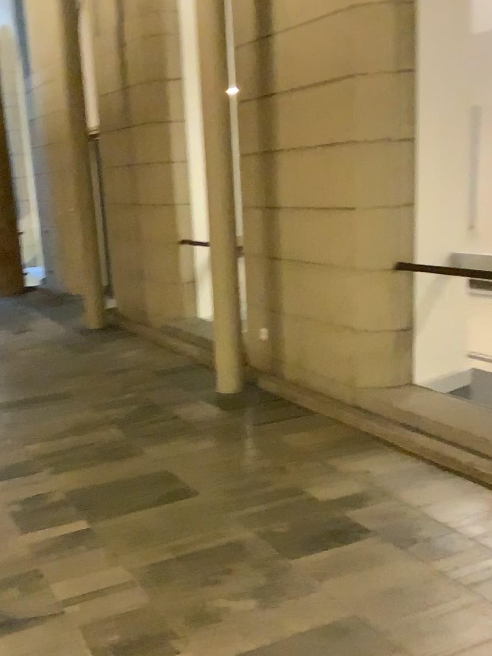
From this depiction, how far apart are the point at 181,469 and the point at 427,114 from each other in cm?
261

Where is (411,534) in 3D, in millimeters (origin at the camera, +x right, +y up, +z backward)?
(712, -888, -3433)

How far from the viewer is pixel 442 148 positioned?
511 centimetres

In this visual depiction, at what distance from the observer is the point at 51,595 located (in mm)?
3018

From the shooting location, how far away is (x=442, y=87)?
201 inches

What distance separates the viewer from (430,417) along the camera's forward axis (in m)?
4.68

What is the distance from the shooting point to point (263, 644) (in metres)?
2.66

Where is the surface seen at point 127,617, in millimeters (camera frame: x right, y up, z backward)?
(-428, -1049, -2846)

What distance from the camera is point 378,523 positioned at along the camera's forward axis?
11.7 feet

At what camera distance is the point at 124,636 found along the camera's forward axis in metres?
2.73

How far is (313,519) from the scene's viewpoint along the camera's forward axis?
3.62 metres

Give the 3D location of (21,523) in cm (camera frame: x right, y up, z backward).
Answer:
(-105, -91, -367)

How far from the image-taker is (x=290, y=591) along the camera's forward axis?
9.83 feet
